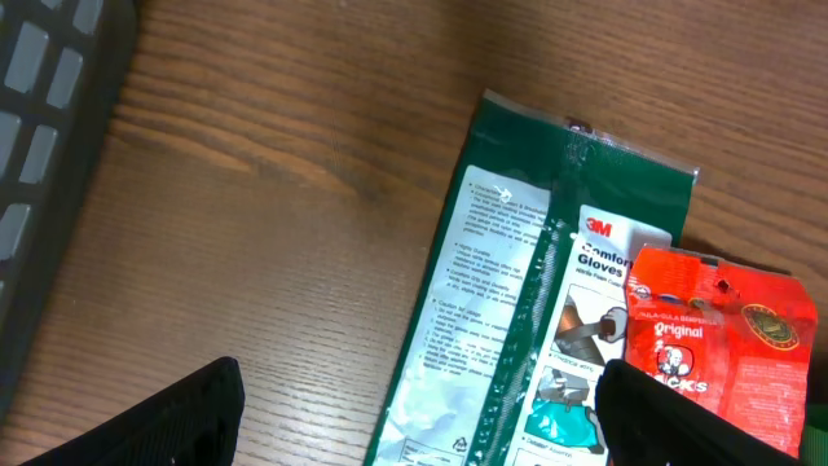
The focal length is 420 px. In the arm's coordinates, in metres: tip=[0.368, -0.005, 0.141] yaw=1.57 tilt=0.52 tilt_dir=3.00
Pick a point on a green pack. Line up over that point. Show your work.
Green pack: pixel (562, 199)
Where the gripper would land: (392, 304)
Error right in the picture ≈ 0.098 m
Error up in the picture ≈ 0.062 m
Picture right, in the arm's axes = (cos(yaw), sin(yaw)) = (cos(1.57), sin(1.57)) = (0.001, 1.000)
Picture up, in the arm's axes = (-sin(yaw), cos(yaw)) = (-1.000, 0.001)
Move = error right × picture right + error up × picture up = 0.098 × (0.001, 1.000) + 0.062 × (-1.000, 0.001) = (-0.062, 0.098) m
Goal = tip + move = (0.368, -0.005) + (-0.062, 0.098) = (0.306, 0.093) m
Distance to move = √((-0.062)² + 0.098²) = 0.116 m
Already lined up (within 0.02 m)? 0.116 ≥ 0.02, so no
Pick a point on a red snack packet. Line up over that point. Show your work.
Red snack packet: pixel (722, 315)
Where the gripper would land: (392, 304)
Error right in the picture ≈ 0.179 m
Error up in the picture ≈ -0.003 m
Picture right, in the arm's axes = (cos(yaw), sin(yaw)) = (cos(1.57), sin(1.57)) = (0.001, 1.000)
Picture up, in the arm's axes = (-sin(yaw), cos(yaw)) = (-1.000, 0.001)
Move = error right × picture right + error up × picture up = 0.179 × (0.001, 1.000) + (-0.003) × (-1.000, 0.001) = (0.003, 0.179) m
Goal = tip + move = (0.368, -0.005) + (0.003, 0.179) = (0.371, 0.174) m
Distance to move = √(0.003² + 0.179²) = 0.179 m
Already lined up (within 0.02 m)? 0.179 ≥ 0.02, so no
